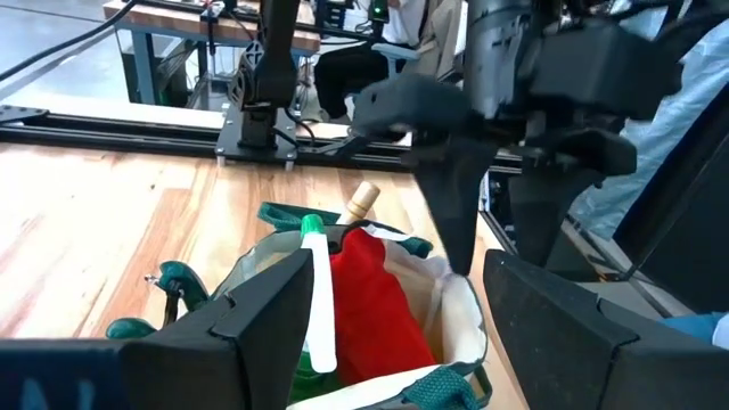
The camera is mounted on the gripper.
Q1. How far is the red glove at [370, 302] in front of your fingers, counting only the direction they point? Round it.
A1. 0.12 meters.

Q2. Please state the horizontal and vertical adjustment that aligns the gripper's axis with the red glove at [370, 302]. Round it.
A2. 0.01 meters to the left, 0.09 meters down.

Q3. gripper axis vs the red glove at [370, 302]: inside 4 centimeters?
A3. No.

